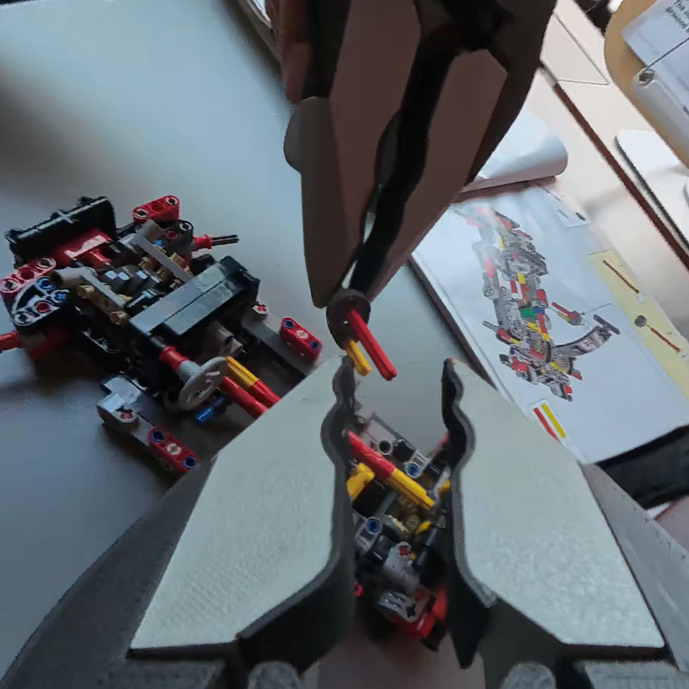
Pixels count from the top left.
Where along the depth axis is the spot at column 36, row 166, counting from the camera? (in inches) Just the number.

11

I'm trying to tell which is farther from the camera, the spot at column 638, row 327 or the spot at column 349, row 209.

spot at column 638, row 327

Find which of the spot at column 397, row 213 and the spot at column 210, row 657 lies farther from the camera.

spot at column 397, row 213

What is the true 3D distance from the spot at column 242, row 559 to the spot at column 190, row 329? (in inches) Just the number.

5

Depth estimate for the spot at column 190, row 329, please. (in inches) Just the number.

8

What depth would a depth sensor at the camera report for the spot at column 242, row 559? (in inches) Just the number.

3

